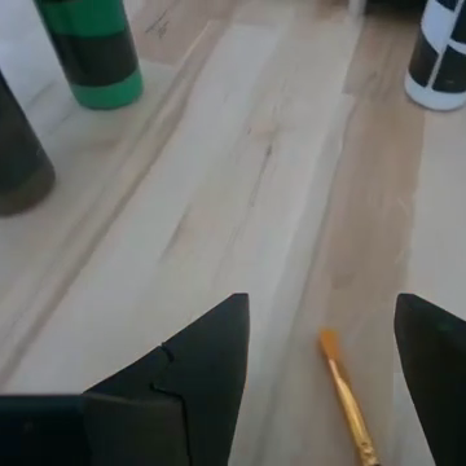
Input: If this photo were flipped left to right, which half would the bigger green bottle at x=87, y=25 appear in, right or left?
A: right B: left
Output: A
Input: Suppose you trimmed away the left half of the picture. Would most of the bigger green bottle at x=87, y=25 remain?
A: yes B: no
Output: B
